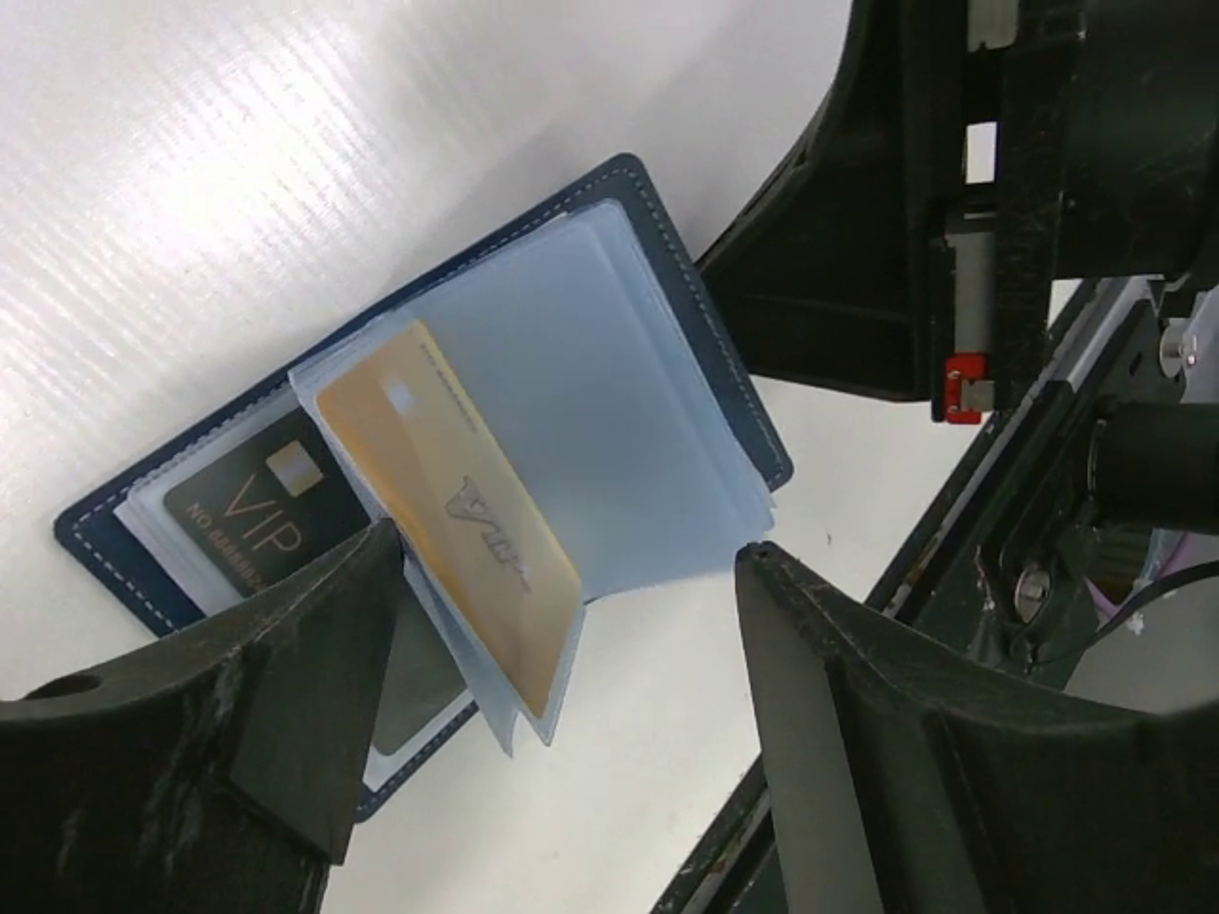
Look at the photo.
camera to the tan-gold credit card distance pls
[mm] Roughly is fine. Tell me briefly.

The range from the camera to the tan-gold credit card is 148 millimetres.

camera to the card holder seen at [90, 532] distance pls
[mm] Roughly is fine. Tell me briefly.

The range from the camera to the card holder seen at [90, 532] is 153 millimetres.

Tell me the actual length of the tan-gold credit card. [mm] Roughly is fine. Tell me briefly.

Measured along its longest side, the tan-gold credit card is about 76 millimetres.

